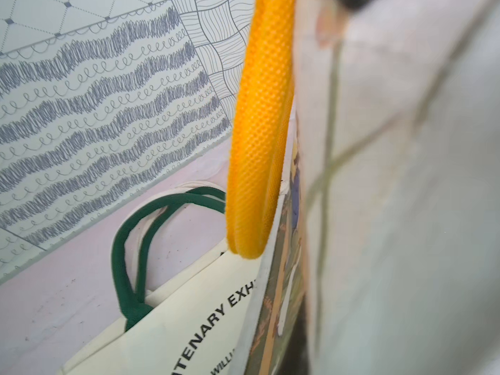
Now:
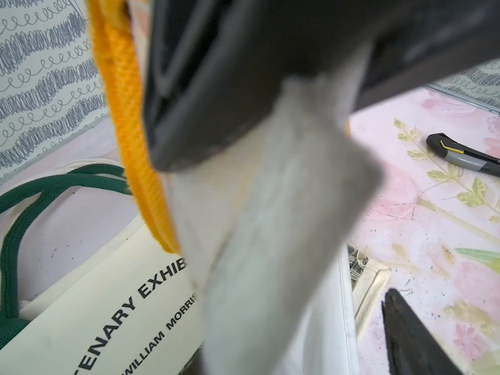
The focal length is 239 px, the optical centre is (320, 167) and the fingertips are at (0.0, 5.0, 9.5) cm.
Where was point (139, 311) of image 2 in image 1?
[227, 318]
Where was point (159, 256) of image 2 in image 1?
[244, 271]
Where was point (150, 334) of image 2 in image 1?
[234, 342]
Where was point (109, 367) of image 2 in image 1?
[203, 362]
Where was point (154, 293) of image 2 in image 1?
[239, 303]
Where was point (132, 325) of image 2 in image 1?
[221, 330]
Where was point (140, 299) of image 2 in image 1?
[228, 307]
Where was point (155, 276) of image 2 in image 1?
[241, 289]
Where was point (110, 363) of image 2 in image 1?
[203, 359]
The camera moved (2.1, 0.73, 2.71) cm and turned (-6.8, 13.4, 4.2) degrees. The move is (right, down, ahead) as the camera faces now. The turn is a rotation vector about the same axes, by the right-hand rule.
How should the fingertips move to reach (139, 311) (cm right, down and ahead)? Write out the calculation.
Same point in image 1: (227, 318)
Lens distortion: small
Corrected for the turn = (227, 318) rotated by (6.8, -13.4, -4.2) degrees = (176, 304)
Shift in x = 176 − 139 = 37 px
Pixels from centre = 176 − 320 = -144 px
Depth = (focal length × move right − pixels from centre × move ahead) ÷ shift = (239 × 2.1 − (-144) × 2.71) ÷ 37 = (501.9 − (-390.24)) ÷ 37 = 892.14 ÷ 37 = 24.1 cm
Right of the camera ≈ -18.3 cm
Down from the camera ≈ 13.6 cm
Offset = (right, down, depth) − fingertips = (-18.3, 13.6, 24.1) − (0.0, 5.0, 9.5) = (-18.3, 8.6, 14.6) cm
If I closed now, would that point be between the fingertips? no
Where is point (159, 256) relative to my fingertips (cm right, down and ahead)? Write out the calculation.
Same point in image 1: (244, 271)
Lens distortion: small
Corrected for the turn = (244, 271) rotated by (6.8, -13.4, -4.2) degrees = (189, 255)
Shift in x = 189 − 159 = 30 px
Pixels from centre = 189 − 320 = -131 px
Depth = (focal length × move right − pixels from centre × move ahead) ÷ shift = (239 × 2.1 − (-131) × 2.71) ÷ 30 = (501.9 − (-355.01)) ÷ 30 = 856.91 ÷ 30 = 28.6 cm
Right of the camera ≈ -19.3 cm
Down from the camera ≈ 10.0 cm
Offset = (right, down, depth) − fingertips = (-19.3, 10.0, 28.6) − (0.0, 5.0, 9.5) = (-19.3, 5.0, 19.1) cm
If I closed now, would that point be between the fingertips? no
